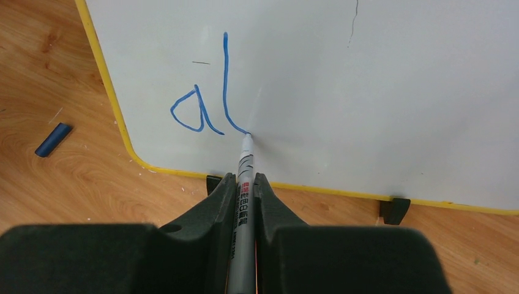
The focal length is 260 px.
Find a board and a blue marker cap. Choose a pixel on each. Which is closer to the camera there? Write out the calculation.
Board: at (368, 86), depth ≈ 16.1 cm
Blue marker cap: at (62, 130), depth ≈ 27.6 cm
Depths: 16.1 < 27.6
Answer: board
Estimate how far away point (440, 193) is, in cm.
20.9
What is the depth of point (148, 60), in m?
0.171
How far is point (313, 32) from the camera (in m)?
0.146
